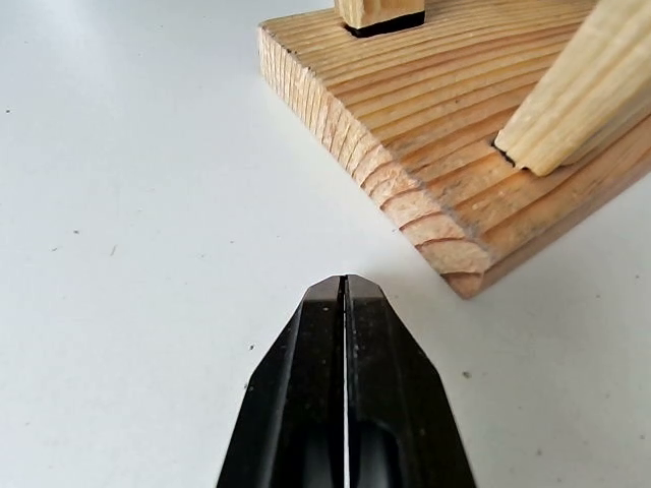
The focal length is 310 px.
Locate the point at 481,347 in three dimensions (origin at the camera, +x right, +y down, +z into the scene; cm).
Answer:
(4.6, 2.7, 9.9)

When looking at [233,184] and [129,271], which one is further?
[233,184]

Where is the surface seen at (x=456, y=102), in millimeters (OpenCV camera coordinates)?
(50, -69, 131)

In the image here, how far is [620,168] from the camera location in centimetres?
12.2

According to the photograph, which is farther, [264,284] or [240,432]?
[264,284]

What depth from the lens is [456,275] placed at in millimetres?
106

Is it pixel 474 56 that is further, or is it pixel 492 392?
pixel 474 56

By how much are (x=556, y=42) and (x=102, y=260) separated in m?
0.241

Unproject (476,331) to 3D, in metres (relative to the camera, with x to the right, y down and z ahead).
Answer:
(0.046, 0.022, 0.102)

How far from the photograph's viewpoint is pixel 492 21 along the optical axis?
17.4 cm

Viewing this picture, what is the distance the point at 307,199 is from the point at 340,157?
1.04 inches

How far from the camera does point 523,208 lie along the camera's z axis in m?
0.103

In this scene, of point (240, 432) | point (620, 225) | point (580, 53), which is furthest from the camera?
point (620, 225)

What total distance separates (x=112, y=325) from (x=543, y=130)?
152 mm

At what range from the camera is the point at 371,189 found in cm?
12.7

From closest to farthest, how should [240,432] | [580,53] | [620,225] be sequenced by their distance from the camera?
[240,432] → [580,53] → [620,225]

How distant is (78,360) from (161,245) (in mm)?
43

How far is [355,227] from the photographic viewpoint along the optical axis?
4.81 inches

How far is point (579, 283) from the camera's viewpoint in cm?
11.3

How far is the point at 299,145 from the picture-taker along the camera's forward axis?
5.57 inches

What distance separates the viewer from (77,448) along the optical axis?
7.9 cm

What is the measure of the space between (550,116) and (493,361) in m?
0.080

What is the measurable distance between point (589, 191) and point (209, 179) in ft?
0.477
